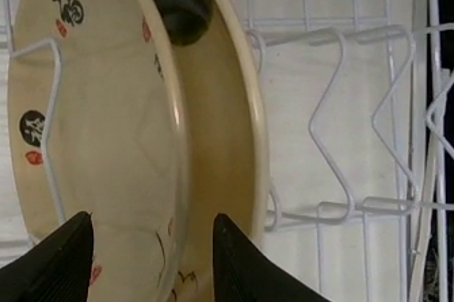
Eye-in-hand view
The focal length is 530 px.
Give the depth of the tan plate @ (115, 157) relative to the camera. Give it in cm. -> roughly 19.5 cm
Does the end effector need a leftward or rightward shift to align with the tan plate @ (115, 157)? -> left
